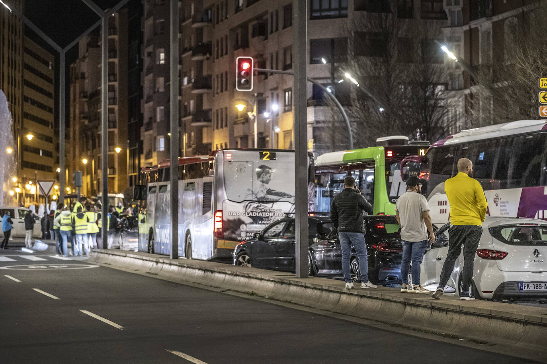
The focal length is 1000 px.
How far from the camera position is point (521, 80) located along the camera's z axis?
3528cm

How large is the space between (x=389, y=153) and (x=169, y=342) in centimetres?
2055

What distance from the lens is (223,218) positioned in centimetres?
2547

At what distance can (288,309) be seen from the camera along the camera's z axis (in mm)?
15547

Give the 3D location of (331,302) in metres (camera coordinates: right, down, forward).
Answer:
(0.90, 1.86, 15.38)

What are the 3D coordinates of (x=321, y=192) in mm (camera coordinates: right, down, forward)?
(1680, 380, 34656)

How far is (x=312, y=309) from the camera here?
51.3 feet

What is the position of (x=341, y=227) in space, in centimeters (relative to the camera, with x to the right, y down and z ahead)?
(104, 71, 1536)

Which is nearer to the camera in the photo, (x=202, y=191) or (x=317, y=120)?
(x=202, y=191)

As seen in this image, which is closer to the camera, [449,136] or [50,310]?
[50,310]

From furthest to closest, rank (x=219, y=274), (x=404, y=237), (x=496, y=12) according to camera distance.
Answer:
(x=496, y=12) → (x=219, y=274) → (x=404, y=237)

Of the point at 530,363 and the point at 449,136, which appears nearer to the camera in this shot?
the point at 530,363

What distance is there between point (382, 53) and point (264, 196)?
23881 millimetres

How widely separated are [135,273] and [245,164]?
4048 millimetres

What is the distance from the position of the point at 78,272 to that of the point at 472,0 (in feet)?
135

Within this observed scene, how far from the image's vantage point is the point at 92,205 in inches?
1471

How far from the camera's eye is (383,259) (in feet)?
59.1

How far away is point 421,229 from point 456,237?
3.70 feet

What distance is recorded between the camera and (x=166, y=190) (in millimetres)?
31250

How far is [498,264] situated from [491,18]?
45.5 metres

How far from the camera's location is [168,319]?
45.6ft

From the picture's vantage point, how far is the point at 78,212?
107 ft

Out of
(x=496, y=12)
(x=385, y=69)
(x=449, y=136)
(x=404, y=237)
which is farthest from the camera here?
(x=496, y=12)
